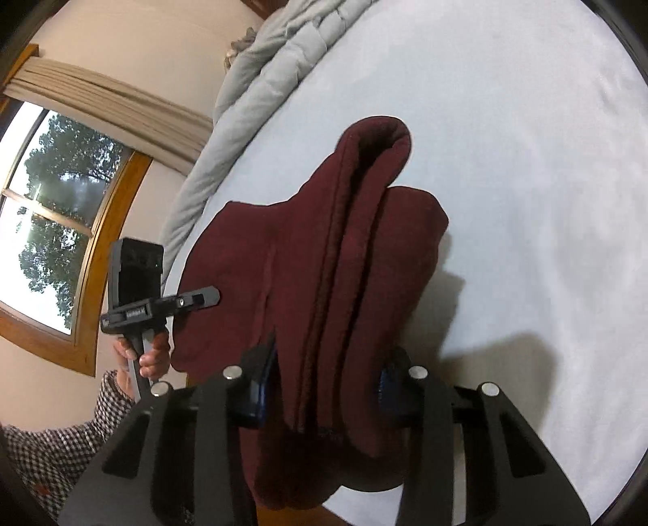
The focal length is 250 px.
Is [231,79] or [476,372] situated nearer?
[476,372]

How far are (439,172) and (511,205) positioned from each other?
0.084 meters

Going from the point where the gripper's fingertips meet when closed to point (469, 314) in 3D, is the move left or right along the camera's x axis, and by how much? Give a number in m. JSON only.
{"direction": "right", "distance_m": 0.101}

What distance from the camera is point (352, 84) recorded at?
39.8cm

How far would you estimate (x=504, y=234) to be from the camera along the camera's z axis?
14.8 centimetres

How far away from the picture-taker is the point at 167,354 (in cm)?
26.5

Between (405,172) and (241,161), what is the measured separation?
0.616 metres

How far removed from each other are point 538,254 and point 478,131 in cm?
14.0

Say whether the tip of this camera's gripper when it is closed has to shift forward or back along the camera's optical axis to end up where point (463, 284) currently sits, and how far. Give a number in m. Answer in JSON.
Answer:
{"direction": "forward", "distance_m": 0.035}

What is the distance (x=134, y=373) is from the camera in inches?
9.19

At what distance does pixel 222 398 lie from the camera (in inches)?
2.48

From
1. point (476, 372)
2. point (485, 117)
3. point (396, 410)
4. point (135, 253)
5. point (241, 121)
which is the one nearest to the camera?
point (396, 410)

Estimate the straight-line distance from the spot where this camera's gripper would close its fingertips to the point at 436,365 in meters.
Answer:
0.092

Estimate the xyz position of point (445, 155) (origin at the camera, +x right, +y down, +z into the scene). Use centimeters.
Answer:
(11.9, -11.1, 21.0)

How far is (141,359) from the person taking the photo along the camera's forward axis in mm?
235

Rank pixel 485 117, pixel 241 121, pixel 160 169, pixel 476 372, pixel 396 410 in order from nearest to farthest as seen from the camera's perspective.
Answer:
pixel 396 410, pixel 476 372, pixel 485 117, pixel 241 121, pixel 160 169

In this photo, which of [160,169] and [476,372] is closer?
[476,372]

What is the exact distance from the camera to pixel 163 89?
3.322 feet

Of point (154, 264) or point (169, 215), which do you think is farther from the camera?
point (169, 215)

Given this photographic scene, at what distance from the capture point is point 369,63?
1.258 ft

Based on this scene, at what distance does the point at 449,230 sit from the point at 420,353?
0.102 m

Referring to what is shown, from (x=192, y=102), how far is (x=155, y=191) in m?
0.644

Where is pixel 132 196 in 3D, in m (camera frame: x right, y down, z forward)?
(-1.108, -0.405, 1.062)

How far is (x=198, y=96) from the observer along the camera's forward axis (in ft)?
3.939

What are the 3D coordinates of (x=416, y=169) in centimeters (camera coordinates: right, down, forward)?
(9.4, -10.2, 23.3)

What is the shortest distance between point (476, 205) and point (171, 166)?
1.535 metres

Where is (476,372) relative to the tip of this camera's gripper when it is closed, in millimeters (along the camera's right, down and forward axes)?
(101, 35, 7)
